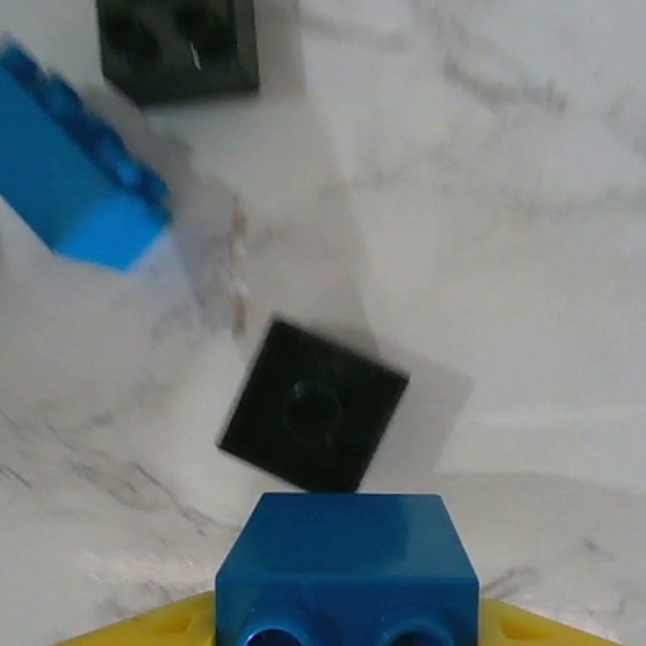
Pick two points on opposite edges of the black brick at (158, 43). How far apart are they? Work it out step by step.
True size ≈ 3.4 cm
Opposite edges: (100, 47), (255, 37)
Size in the image = √((255 − 100)² + (47 − 37)²) = 155 px
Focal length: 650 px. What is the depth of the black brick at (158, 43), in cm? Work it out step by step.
Distance from the camera = focal length × true size / size in the image = 650 × 3.4 / 155 = 14.3 cm
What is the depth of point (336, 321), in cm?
15.6
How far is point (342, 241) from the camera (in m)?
0.155
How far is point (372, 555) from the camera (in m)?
0.085
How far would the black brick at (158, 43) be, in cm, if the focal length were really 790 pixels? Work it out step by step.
Distance from the camera = focal length × true size / size in the image = 790 × 3.4 / 155 = 17.3 cm
